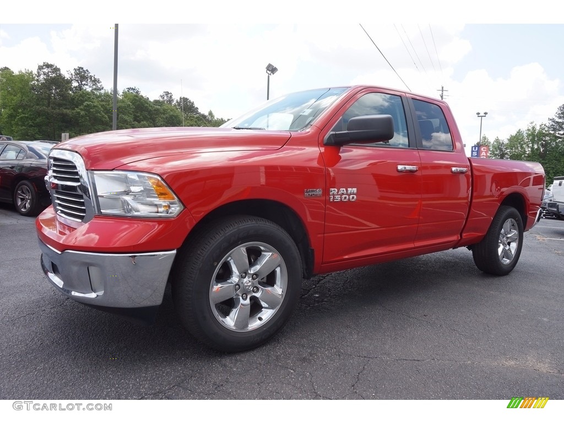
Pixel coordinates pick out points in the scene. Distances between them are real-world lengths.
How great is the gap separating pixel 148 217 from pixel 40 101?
5702cm

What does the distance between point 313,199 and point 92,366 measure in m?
1.65

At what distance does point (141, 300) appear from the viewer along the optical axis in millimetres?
2184

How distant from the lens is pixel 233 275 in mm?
2436

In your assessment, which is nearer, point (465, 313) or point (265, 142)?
point (265, 142)

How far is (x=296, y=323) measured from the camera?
3045mm

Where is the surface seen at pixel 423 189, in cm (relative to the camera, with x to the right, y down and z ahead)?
(123, -19, 351)

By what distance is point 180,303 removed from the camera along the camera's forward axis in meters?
2.28

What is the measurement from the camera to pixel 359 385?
2.22 m

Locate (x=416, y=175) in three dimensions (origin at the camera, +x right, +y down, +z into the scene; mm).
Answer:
(1139, -300, 3432)

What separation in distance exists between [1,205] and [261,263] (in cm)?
899

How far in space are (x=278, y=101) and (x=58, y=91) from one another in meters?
55.7

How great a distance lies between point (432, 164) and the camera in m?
3.62

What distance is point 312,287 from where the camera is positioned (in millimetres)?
3922

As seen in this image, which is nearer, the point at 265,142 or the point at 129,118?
the point at 265,142

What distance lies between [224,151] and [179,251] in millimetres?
646

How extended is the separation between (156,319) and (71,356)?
26.2 inches

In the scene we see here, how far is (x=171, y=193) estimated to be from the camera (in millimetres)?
2162

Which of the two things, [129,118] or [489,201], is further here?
[129,118]

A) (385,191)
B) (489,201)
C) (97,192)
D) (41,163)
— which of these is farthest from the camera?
(41,163)

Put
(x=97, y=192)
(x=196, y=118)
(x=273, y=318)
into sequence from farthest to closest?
(x=196, y=118) → (x=273, y=318) → (x=97, y=192)

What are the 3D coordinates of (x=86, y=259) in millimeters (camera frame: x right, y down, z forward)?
(-1017, 250, 2107)

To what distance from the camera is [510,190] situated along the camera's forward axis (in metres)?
4.52
